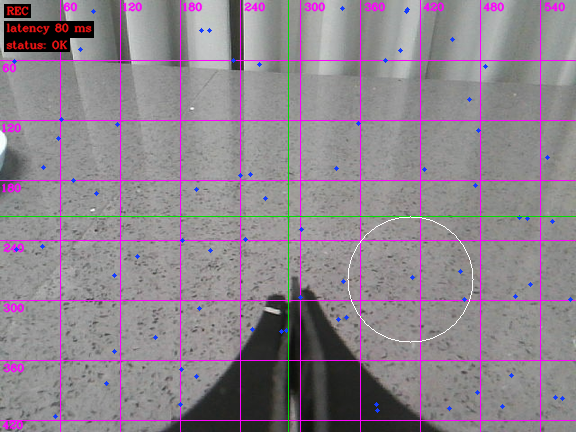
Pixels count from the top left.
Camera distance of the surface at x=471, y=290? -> Around 9.4 inches
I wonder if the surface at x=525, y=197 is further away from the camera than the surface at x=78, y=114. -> No
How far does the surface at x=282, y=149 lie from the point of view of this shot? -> Around 15.9 inches
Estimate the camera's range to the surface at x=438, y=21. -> Around 25.9 inches
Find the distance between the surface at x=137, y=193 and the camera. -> Around 12.6 inches
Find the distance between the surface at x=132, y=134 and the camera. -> Around 16.6 inches
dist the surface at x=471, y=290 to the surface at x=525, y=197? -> Around 5.4 inches
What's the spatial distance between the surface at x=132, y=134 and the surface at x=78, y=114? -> Around 3.4 inches
